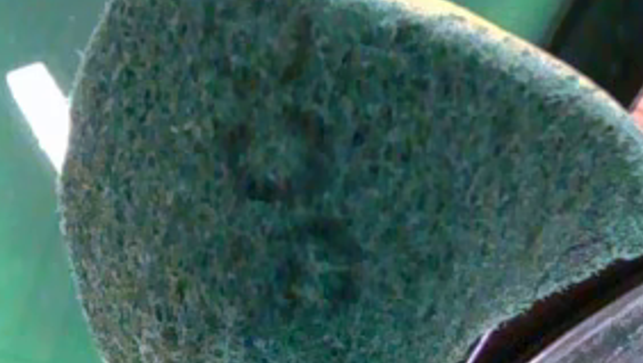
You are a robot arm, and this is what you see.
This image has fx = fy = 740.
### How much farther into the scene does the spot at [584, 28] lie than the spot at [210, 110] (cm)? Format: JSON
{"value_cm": 10}

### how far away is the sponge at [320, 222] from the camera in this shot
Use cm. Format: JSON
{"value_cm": 7}

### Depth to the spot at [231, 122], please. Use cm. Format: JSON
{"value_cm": 7}

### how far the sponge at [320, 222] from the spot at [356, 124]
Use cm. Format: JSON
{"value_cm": 1}

